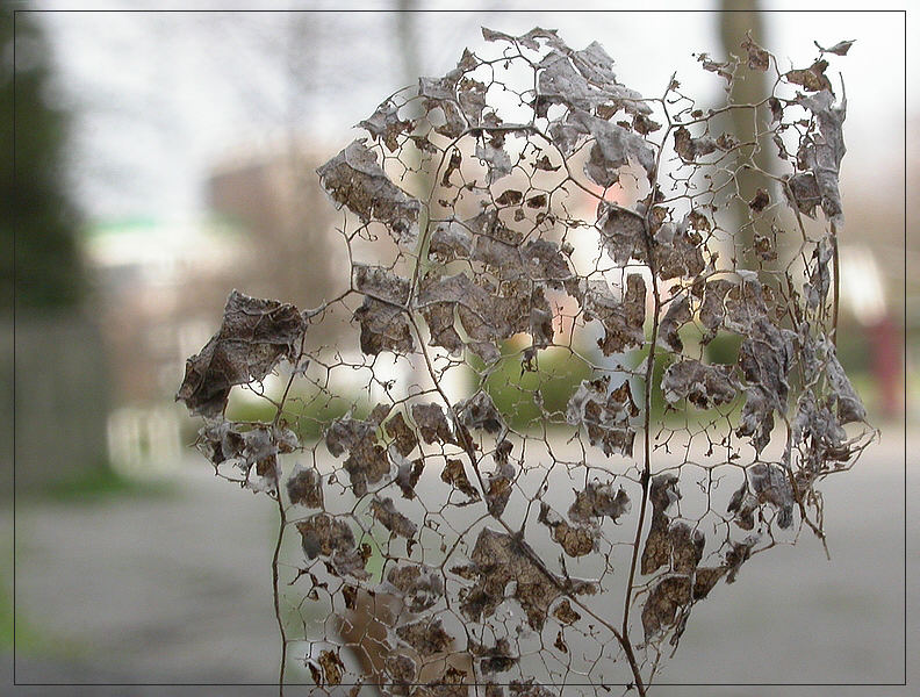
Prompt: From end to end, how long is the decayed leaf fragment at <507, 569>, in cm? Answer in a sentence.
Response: It's 2.0 centimeters long.

